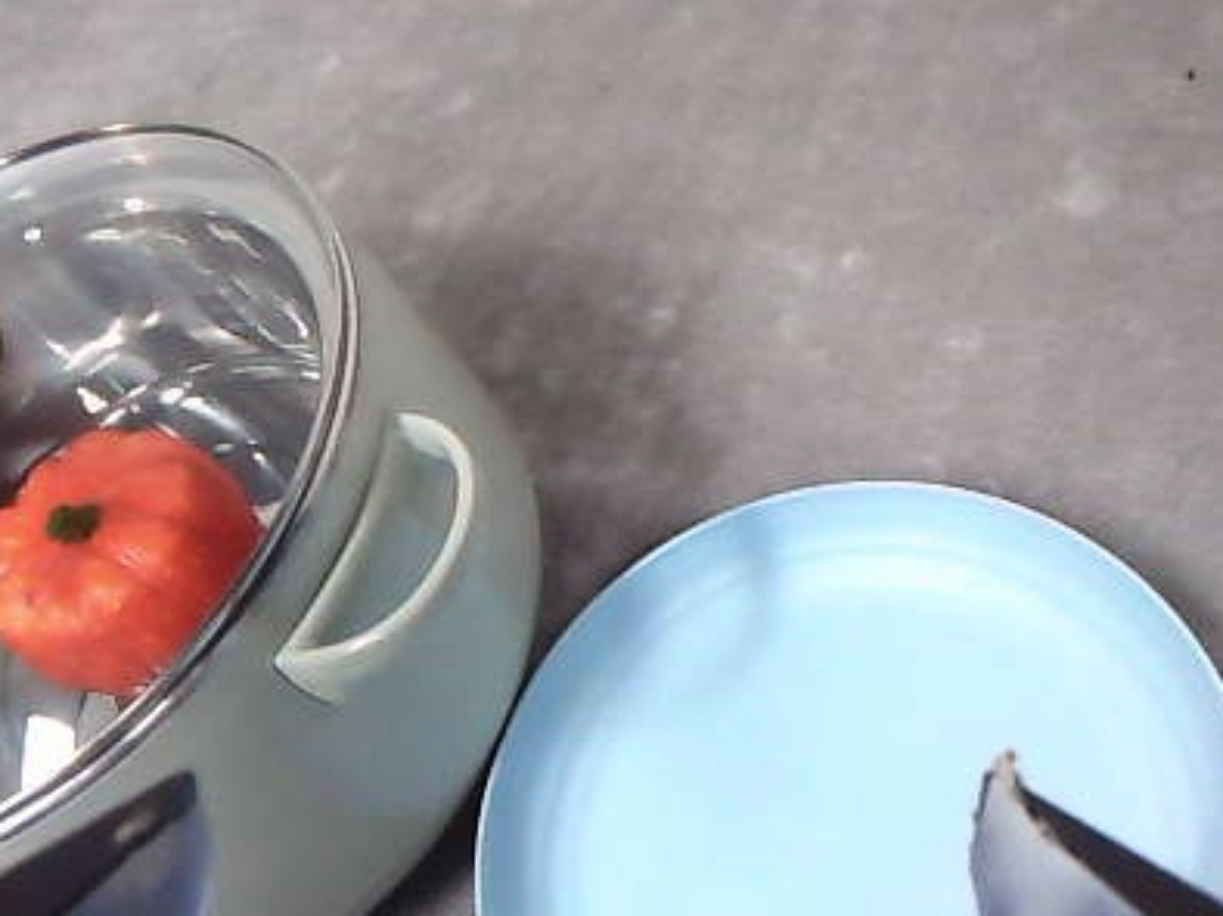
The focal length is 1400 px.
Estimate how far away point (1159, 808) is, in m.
0.347
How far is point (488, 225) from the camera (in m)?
0.556
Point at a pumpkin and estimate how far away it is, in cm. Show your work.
Location: (122, 541)
Opposite edges: (23, 656), (201, 449)
Size in the image = √((201 − 23)² + (656 − 449)²) = 273 px
True size ≈ 7.7 cm
Distance from the camera = focal length × true size / size in the image = 1400 × 7.7 / 273 = 39.5 cm
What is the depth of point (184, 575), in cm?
39.4
